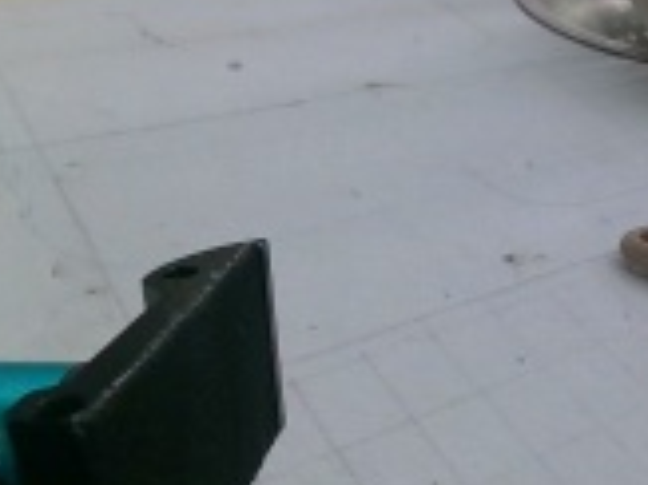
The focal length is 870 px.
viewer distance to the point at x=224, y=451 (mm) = 89
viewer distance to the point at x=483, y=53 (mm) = 389
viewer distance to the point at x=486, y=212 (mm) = 282
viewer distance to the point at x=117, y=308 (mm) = 241
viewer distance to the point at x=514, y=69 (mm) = 375
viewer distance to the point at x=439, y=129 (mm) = 328
